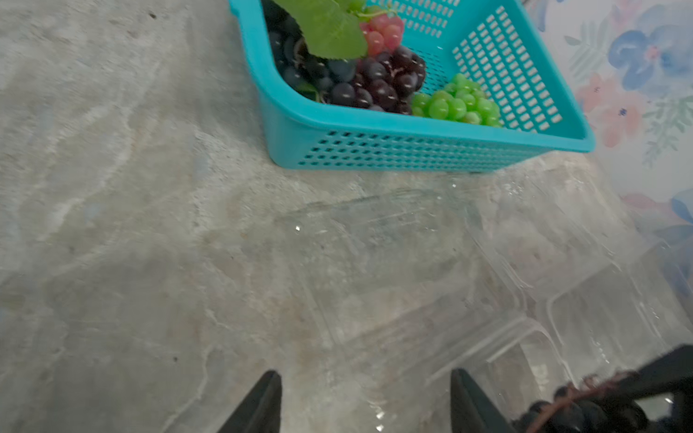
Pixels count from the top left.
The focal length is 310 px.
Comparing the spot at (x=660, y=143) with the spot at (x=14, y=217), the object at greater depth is the spot at (x=660, y=143).
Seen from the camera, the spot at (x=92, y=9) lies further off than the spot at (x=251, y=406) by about 15.7 cm.
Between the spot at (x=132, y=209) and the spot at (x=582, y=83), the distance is 78.8 cm.
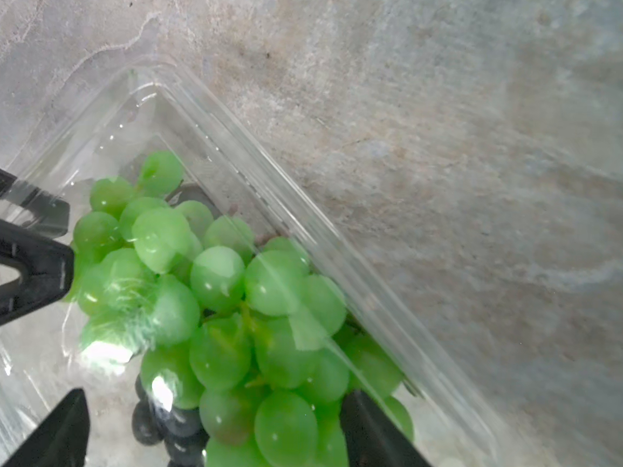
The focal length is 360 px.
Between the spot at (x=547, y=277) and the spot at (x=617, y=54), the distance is 9.0 cm.
